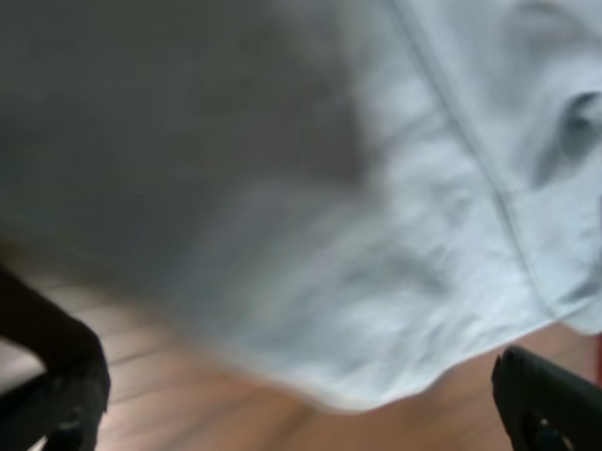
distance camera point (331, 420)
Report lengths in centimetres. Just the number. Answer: 15.5
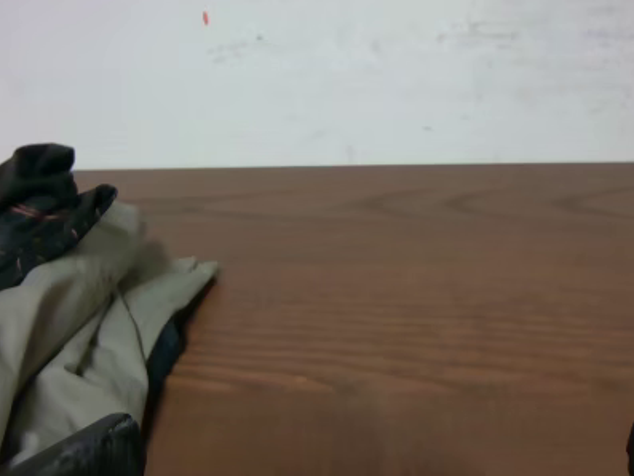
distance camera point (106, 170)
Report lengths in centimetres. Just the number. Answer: 66.5
